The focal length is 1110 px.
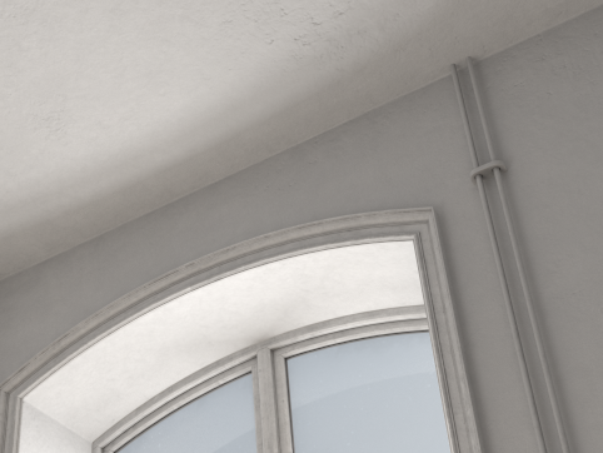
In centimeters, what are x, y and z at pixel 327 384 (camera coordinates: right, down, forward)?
(10, 64, 443)

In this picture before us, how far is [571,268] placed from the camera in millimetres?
3545

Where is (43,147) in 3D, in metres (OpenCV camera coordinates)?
(-1.03, -0.31, 4.43)

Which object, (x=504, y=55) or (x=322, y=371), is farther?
(x=322, y=371)

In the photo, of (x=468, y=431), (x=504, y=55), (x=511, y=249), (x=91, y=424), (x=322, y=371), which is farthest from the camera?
(x=91, y=424)

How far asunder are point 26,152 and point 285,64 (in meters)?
1.11

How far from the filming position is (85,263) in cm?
480

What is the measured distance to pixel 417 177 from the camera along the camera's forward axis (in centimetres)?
410

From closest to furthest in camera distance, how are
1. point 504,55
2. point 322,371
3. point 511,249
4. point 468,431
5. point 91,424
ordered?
point 468,431, point 511,249, point 504,55, point 322,371, point 91,424

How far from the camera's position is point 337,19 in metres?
4.06

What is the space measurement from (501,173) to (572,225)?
1.22 feet

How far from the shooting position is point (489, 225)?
375cm

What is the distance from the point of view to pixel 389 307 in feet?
14.5

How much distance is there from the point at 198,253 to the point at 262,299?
320 mm

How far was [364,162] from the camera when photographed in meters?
4.28

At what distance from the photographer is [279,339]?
463 cm

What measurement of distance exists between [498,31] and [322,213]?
3.07 ft

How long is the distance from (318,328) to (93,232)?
110 cm

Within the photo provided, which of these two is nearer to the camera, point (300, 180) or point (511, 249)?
point (511, 249)

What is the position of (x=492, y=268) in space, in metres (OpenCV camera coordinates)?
(0.63, 0.14, 3.70)

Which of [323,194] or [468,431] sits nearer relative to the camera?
[468,431]

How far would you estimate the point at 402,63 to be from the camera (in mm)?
4248

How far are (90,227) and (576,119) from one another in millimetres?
2123
